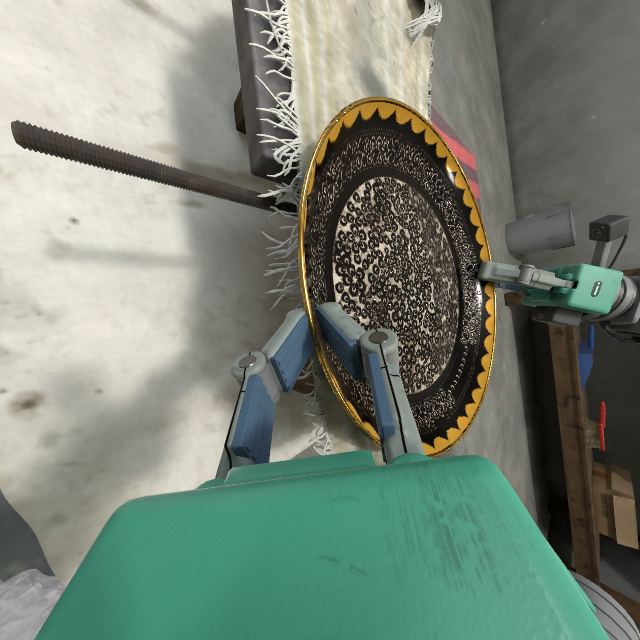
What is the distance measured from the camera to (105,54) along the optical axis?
0.257 m

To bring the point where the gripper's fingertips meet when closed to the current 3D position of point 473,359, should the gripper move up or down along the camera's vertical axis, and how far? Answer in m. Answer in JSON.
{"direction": "down", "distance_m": 0.044}

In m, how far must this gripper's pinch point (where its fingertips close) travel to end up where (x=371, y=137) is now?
0.179

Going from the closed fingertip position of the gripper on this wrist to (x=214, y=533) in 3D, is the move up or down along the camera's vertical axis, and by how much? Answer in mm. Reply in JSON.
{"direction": "down", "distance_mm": 28}

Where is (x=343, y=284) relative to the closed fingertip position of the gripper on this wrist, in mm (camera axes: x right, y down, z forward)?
(20, -34, 51)

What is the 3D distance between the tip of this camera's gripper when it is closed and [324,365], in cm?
2.0

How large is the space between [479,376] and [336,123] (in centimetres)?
30.0

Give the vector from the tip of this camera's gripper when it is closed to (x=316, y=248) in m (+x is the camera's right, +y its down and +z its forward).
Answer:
(-0.001, -0.055, 0.029)

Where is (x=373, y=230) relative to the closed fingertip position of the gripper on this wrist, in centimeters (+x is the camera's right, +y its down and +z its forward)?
(5.0, -8.6, 7.8)

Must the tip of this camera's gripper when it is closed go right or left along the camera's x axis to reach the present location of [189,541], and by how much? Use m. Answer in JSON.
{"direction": "left", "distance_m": 0.019}

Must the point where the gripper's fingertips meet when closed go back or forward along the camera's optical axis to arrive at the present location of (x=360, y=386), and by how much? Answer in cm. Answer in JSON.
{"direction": "forward", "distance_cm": 5.0}

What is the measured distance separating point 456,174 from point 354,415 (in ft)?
0.978

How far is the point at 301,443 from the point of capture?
389 millimetres

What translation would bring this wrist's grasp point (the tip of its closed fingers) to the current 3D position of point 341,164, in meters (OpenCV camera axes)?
(0.018, -0.125, 0.047)

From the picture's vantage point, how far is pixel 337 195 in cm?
17.7

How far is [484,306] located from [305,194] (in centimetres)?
30.1

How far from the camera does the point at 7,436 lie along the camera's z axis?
200mm

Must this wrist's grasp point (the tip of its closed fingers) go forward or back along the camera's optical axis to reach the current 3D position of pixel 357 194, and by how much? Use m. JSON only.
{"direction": "forward", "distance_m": 0.068}

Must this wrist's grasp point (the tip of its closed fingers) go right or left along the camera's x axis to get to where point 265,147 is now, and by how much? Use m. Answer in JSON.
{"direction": "left", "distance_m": 0.035}

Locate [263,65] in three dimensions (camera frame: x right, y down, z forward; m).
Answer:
(-0.039, -0.175, 0.157)
